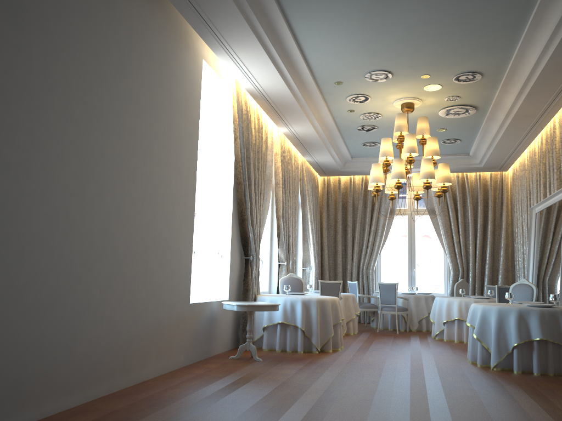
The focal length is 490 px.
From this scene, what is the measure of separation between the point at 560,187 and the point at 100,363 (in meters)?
8.04

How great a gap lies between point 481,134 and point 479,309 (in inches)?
191

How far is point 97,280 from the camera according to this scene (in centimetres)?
438

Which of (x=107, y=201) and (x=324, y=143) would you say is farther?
(x=324, y=143)

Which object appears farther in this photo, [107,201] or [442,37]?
[442,37]

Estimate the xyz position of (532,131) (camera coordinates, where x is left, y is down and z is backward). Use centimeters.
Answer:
(-484, -151, -936)

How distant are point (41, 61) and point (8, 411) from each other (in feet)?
8.44

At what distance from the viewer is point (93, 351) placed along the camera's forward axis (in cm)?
431

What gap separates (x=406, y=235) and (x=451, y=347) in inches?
453

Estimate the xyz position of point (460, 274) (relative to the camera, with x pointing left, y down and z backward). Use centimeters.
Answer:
(-461, 166, -1253)

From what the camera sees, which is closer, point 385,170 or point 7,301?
point 7,301

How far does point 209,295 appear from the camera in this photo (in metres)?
7.59

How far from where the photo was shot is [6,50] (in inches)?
134

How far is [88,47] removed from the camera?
14.0 feet

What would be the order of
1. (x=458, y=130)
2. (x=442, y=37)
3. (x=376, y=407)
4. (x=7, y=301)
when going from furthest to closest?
(x=458, y=130) → (x=442, y=37) → (x=376, y=407) → (x=7, y=301)

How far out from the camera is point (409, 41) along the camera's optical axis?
6534 millimetres

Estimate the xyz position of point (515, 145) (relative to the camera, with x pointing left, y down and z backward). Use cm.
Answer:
(-497, -138, -1033)

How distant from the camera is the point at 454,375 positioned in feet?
19.5

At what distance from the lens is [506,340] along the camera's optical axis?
6.42 meters

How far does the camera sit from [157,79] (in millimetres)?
5439

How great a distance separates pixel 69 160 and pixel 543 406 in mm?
4778

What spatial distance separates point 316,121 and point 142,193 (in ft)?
16.2

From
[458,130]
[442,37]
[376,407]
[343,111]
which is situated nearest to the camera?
[376,407]
